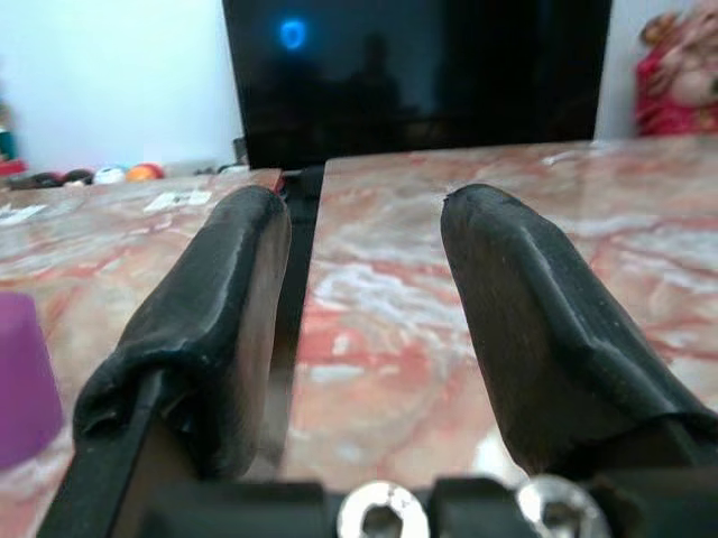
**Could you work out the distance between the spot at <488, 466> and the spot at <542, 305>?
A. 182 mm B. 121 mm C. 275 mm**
A

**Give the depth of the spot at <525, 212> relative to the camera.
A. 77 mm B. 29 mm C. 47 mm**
A

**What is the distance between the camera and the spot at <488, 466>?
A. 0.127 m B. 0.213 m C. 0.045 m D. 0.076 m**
B

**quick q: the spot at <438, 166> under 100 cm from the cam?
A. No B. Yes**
B

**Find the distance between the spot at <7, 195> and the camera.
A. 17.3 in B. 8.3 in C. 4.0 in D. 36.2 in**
D

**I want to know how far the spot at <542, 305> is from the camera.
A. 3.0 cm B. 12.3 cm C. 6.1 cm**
C

